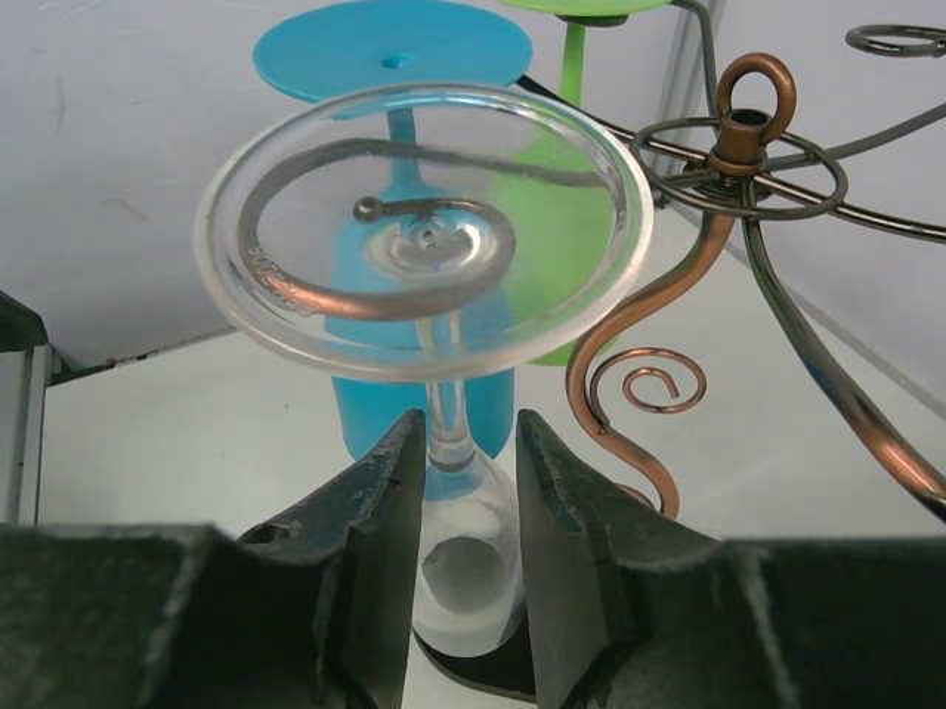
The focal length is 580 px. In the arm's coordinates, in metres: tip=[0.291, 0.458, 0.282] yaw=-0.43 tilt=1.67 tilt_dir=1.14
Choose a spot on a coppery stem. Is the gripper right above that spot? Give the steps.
Coppery stem: pixel (655, 296)
Going straight down, the gripper lands at: (470, 419)
Gap right in the image ≈ 0.061 m
Gap up in the image ≈ 0.054 m
Image right, in the arm's axes = (cos(yaw), sin(yaw)) = (cos(-0.43), sin(-0.43)) = (0.909, -0.417)
Image up, in the arm's axes = (-sin(yaw), cos(yaw)) = (0.417, 0.909)
Move = gap right × image right + gap up × image up = 0.061 × (0.909, -0.417) + 0.054 × (0.417, 0.909) = (0.078, 0.024) m
New position = tip + move = (0.291, 0.458) + (0.078, 0.024) = (0.369, 0.482) m
Length of the move = √(0.078² + 0.024²) = 0.082 m
Lined up (within 0.02 m)? 0.082 ≥ 0.02, so no
